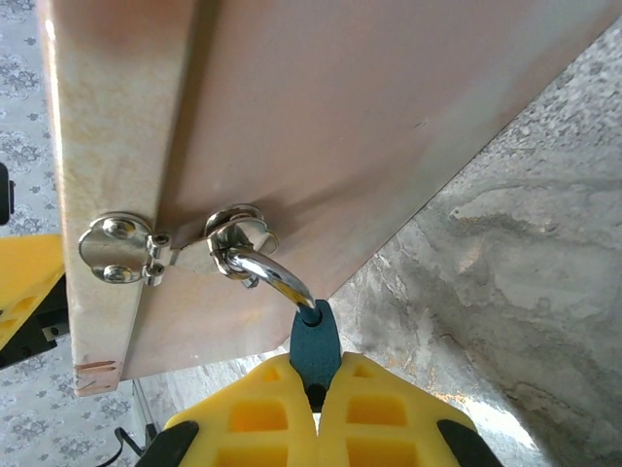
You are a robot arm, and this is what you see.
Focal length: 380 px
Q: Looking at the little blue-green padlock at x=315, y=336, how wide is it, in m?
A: approximately 0.012 meters
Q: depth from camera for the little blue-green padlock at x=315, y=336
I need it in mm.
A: approximately 89 millimeters
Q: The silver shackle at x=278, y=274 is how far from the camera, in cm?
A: approximately 7.7 centimeters
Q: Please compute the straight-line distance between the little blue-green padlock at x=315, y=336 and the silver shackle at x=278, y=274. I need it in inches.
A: approximately 0.8 inches
